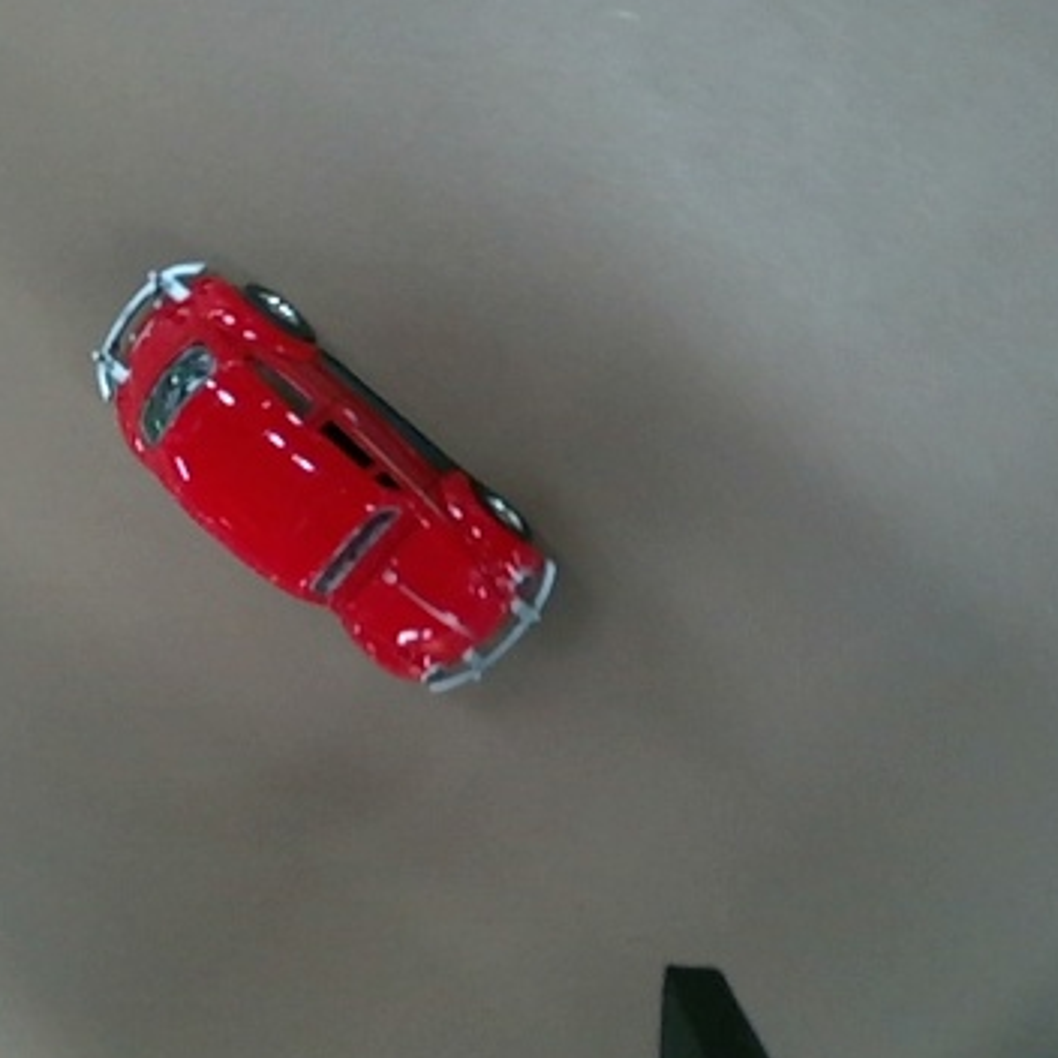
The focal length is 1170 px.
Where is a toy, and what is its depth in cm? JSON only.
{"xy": [302, 473], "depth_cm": 24.2}
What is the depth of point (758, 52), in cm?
23.6
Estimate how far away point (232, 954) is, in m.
0.321
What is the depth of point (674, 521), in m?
0.267
